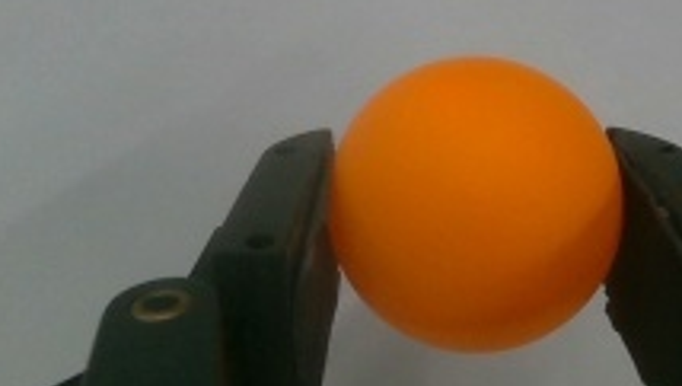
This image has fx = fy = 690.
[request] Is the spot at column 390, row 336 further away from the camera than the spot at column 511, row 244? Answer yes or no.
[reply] Yes
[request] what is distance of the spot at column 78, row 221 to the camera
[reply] 14.9 cm
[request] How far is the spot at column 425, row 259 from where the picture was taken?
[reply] 7.3 cm
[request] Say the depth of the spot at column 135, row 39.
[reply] 16.9 cm
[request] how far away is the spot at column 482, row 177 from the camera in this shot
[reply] 7.0 cm
